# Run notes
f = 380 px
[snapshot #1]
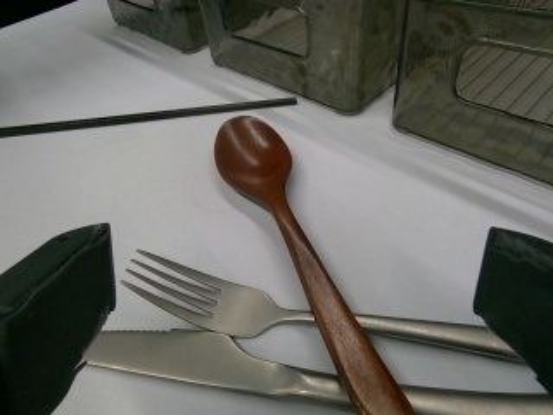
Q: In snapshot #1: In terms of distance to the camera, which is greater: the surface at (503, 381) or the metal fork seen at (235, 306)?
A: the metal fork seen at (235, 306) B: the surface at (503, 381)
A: A
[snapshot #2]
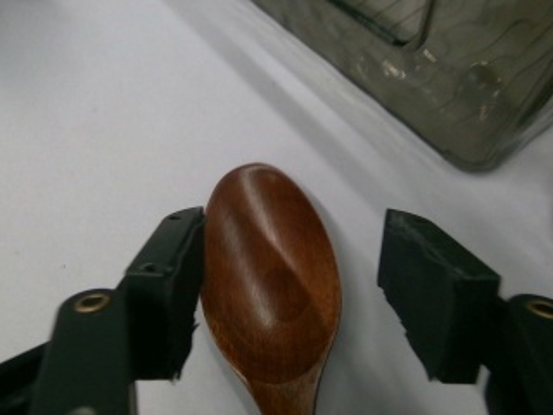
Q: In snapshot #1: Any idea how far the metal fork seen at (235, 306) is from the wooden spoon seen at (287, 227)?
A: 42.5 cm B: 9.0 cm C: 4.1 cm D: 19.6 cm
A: C
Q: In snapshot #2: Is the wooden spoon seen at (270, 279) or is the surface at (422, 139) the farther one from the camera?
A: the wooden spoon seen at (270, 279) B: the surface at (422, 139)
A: B
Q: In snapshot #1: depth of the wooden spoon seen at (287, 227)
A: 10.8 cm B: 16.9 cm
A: B
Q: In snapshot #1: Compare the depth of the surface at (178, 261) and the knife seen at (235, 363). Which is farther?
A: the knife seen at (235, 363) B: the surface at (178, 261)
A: B
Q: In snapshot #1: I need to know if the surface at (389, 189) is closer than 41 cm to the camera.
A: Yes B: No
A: A
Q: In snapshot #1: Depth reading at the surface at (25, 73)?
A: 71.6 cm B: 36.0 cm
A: B
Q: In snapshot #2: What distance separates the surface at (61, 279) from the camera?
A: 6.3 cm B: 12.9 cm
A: B
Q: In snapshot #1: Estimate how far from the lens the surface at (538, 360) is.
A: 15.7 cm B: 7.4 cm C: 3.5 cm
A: B
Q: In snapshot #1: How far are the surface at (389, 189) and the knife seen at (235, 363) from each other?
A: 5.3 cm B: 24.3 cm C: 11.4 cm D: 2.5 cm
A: C
